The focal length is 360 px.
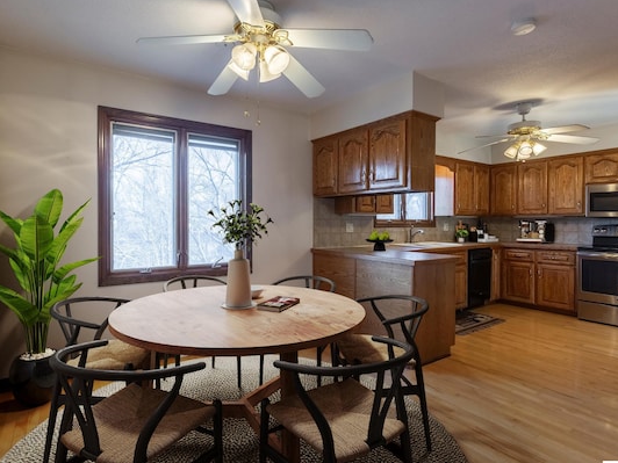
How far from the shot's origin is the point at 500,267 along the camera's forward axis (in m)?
5.54

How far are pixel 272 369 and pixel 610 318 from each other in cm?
411

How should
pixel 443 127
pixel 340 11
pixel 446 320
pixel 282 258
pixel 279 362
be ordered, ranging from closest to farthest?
pixel 279 362, pixel 340 11, pixel 446 320, pixel 282 258, pixel 443 127

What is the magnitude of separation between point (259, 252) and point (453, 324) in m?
1.99

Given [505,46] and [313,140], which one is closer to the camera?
[505,46]

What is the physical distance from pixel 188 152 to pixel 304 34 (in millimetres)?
1894

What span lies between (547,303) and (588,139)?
2256mm

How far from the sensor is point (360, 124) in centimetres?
360

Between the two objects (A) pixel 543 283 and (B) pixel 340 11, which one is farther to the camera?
(A) pixel 543 283

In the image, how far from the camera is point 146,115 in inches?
121

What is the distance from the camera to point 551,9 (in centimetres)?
219

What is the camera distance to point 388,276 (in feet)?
11.0

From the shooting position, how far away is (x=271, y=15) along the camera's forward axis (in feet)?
6.68

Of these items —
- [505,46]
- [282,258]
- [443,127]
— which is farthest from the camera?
[443,127]

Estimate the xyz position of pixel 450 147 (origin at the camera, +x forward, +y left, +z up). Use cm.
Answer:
(542, -206, 123)

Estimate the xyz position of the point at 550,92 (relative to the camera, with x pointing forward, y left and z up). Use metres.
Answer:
(3.62, -2.32, 1.35)

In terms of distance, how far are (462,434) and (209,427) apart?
1488 millimetres

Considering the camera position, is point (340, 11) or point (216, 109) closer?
point (340, 11)

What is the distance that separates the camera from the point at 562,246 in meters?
4.98

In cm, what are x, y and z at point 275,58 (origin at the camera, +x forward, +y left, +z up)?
(186, 18, 90)

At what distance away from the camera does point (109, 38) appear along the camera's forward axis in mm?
2391

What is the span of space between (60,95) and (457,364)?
154 inches

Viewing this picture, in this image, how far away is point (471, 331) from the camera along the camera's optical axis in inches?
165
